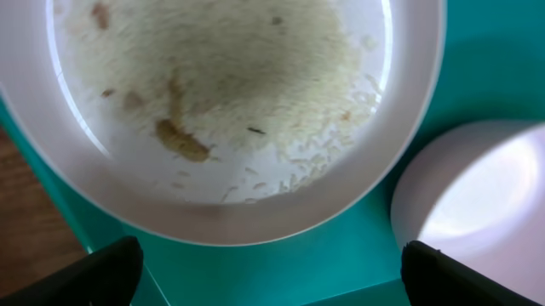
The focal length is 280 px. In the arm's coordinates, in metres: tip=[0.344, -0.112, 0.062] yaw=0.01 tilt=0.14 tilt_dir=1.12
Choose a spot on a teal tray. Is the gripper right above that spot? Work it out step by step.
Teal tray: pixel (337, 260)
Spot straight below the gripper: (264, 176)
Error right in the image ≈ 0.049 m
Error up in the image ≈ -0.065 m
Image right, in the arm's axes = (cos(yaw), sin(yaw)) = (cos(0.01), sin(0.01)) = (1.000, 0.010)
Image up, in the arm's axes = (-sin(yaw), cos(yaw)) = (-0.010, 1.000)
Move = error right * image right + error up * image up = 0.049 * (1.000, 0.010) + (-0.065) * (-0.010, 1.000) = (0.050, -0.065) m
New position = tip + move = (0.344, -0.112) + (0.050, -0.065) = (0.394, -0.177) m
Length of the move = sqrt(0.050^2 + (-0.065)^2) = 0.082 m
Lined up (within 0.02 m)? 0.082 >= 0.02, so no
